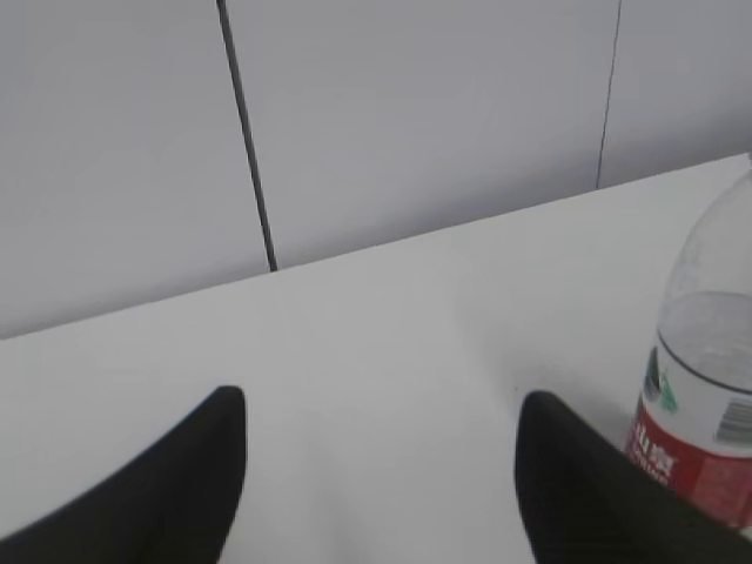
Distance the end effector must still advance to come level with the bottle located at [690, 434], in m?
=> 0.099 m in the pointing direction.
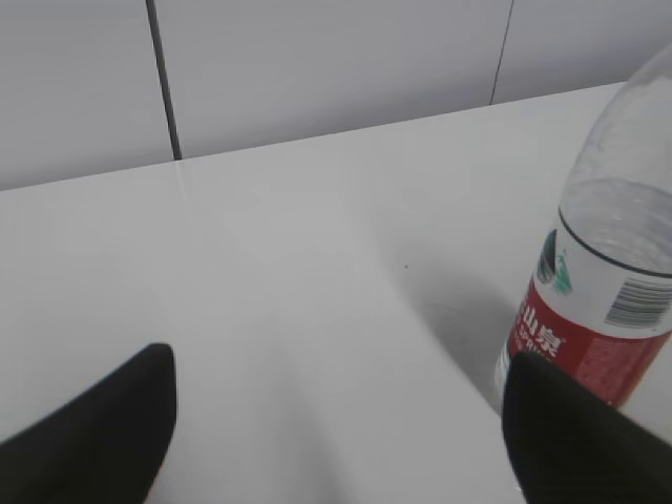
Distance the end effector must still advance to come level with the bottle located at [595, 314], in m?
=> 0.089 m in the pointing direction.
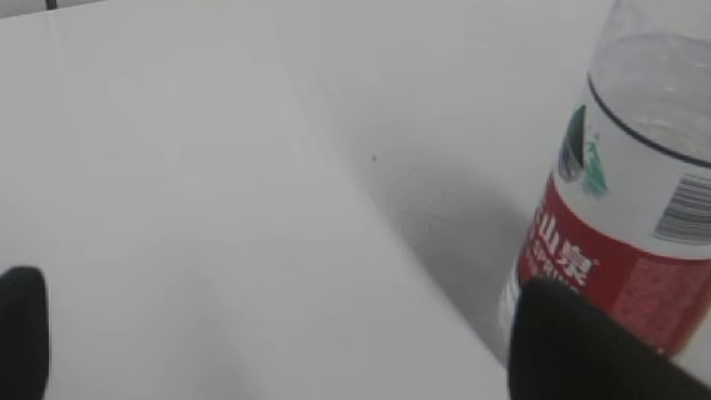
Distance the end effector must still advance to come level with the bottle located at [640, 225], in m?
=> 0.089 m in the pointing direction.
